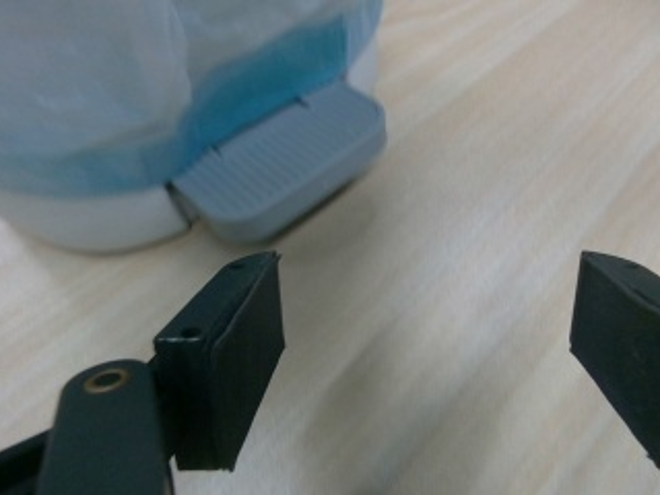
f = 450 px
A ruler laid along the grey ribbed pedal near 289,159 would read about 7.0 centimeters.
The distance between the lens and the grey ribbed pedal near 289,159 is 14.1 centimeters.
